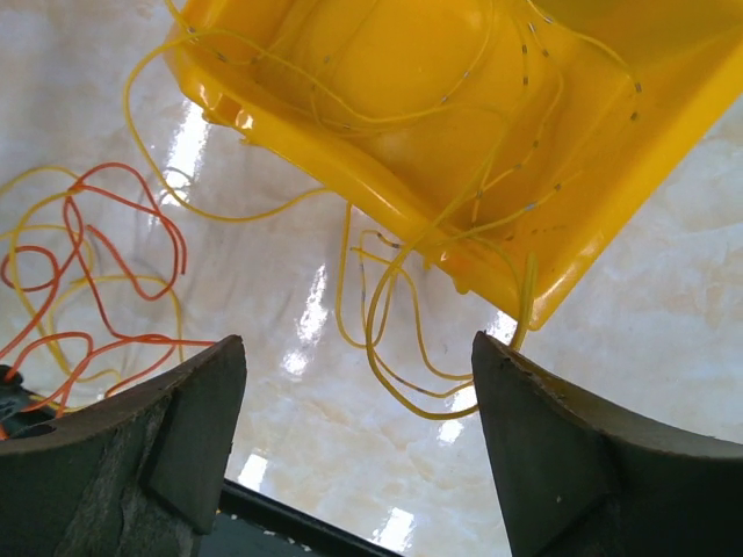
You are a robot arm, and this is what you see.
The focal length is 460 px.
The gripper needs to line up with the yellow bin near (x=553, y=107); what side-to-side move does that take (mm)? Approximately 86 mm to the right.
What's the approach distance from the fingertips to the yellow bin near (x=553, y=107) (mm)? Something like 110 mm.
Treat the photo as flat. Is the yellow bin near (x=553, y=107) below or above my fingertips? The yellow bin near (x=553, y=107) appears above the fingertips in the photo.
